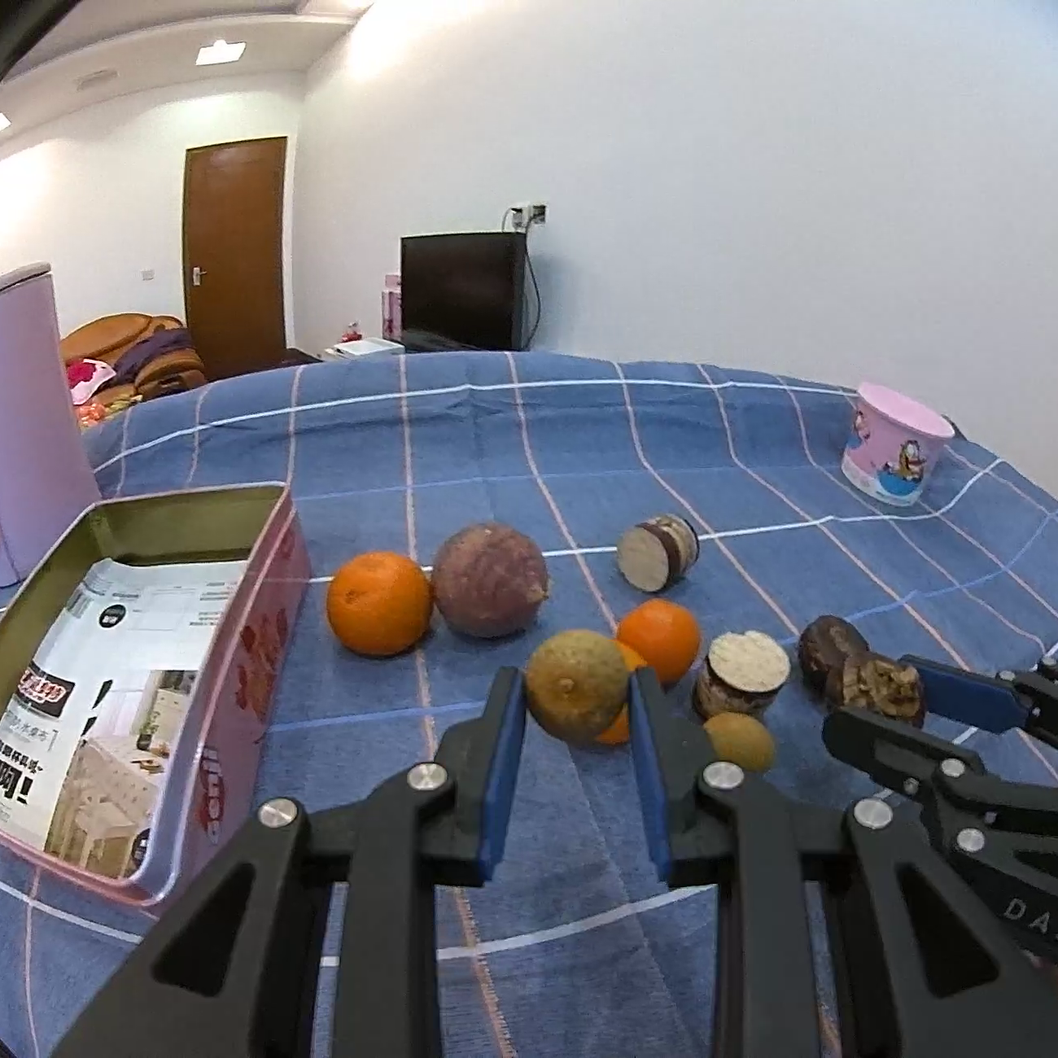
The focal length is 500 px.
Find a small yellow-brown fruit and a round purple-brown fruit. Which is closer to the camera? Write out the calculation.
Small yellow-brown fruit: pixel (741, 740), depth ≈ 15.3 cm
Round purple-brown fruit: pixel (487, 574), depth ≈ 18.9 cm
Comparison: 15.3 < 18.9
Closer to the camera: small yellow-brown fruit
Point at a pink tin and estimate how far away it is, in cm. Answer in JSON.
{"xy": [898, 439], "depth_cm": 34.5}
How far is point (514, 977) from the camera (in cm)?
9.9
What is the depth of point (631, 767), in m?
0.163
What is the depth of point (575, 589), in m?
0.245
